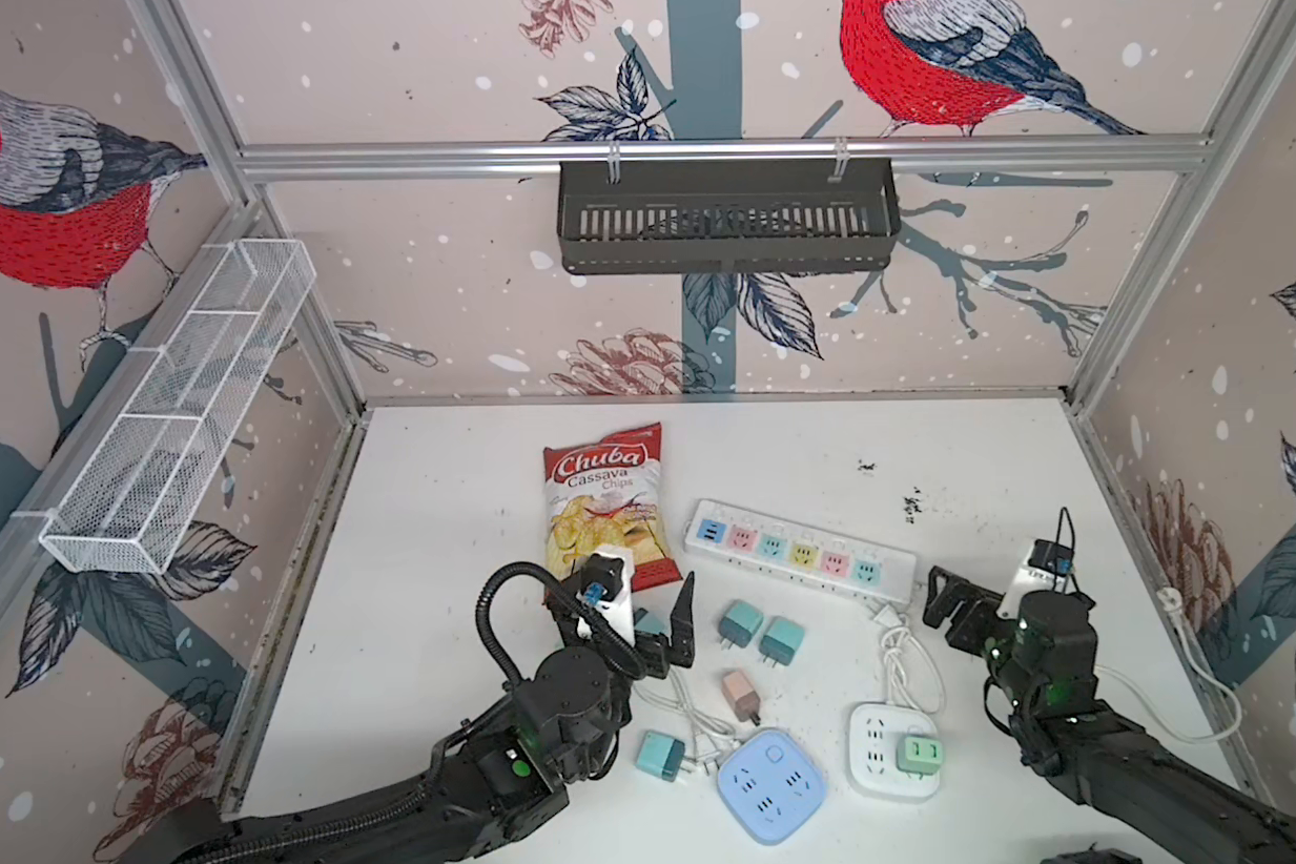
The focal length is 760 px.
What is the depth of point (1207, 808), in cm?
51.2
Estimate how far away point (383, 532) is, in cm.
108.0
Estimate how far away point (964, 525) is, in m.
1.08
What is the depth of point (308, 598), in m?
1.02
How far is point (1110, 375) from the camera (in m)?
1.20
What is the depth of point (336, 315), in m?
1.16
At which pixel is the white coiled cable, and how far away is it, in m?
(708, 735), 0.858 m
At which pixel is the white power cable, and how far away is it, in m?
(1172, 597), 1.020 m
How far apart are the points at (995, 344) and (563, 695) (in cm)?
93.8
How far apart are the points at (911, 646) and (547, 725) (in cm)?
54.7
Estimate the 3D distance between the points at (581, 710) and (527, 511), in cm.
55.7
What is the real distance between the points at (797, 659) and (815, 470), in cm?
31.0
